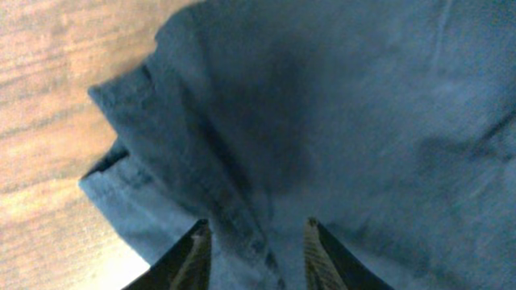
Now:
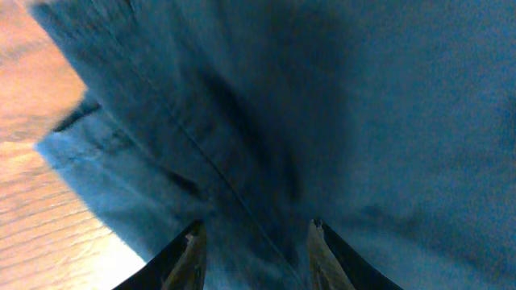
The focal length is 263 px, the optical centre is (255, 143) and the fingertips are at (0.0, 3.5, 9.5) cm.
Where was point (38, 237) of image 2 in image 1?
[72, 254]
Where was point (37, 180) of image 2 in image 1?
[74, 208]
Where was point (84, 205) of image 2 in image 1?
[110, 227]
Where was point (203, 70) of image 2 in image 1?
[203, 123]
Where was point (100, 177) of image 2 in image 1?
[126, 205]
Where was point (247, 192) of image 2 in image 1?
[235, 214]
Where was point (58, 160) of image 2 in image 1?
[96, 193]
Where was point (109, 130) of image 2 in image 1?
[135, 169]
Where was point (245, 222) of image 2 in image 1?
[234, 237]
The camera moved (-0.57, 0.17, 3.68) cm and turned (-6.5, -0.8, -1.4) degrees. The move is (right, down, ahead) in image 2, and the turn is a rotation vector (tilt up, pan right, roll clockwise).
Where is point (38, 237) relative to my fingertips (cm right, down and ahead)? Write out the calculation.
Same point in image 1: (72, 254)
Lens distortion: small
Corrected for the turn = (72, 254) rotated by (6.5, 0.8, 1.4) degrees = (82, 215)
Parallax in x = 82 - 38 = 44 px
Pixels from centre = 82 - 255 = -173 px
Depth = (focal length * move right - pixels from centre * move ahead) / parallax = (263 * (-0.57) - (-173) * 3.68) / 44 = (-149.91 - (-636.64)) / 44 = 486.73 / 44 = 11.1 cm
Right of the camera = (x - centre x) * depth / focal length = (38 - 255) * 11.1 / 263 = -9.2 cm
Down from the camera = (y - centre y) * depth / focal length = (237 - 143) * 11.1 / 263 = 4.0 cm
From the fingertips = (right, down, depth) - fingertips = (-9.2, 4.0, 11.1) - (0.0, 3.5, 9.5) = (-9.2, 0.5, 1.6) cm
Would the fingertips close on that exact spot? no
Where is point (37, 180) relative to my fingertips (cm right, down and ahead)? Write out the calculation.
Same point in image 1: (74, 208)
Lens distortion: small
Corrected for the turn = (74, 208) rotated by (6.5, 0.8, 1.4) degrees = (82, 172)
Parallax in x = 82 - 37 = 45 px
Pixels from centre = 82 - 255 = -173 px
Depth = (focal length * move right - pixels from centre * move ahead) / parallax = (263 * (-0.57) - (-173) * 3.68) / 45 = (-149.91 - (-636.64)) / 45 = 486.73 / 45 = 10.8 cm
Right of the camera = (x - centre x) * depth / focal length = (37 - 255) * 10.8 / 263 = -9.0 cm
Down from the camera = (y - centre y) * depth / focal length = (180 - 143) * 10.8 / 263 = 1.5 cm
From the fingertips = (right, down, depth) - fingertips = (-9.0, 1.5, 10.8) - (0.0, 3.5, 9.5) = (-9.0, -2.0, 1.3) cm
Would the fingertips close on that exact spot? no
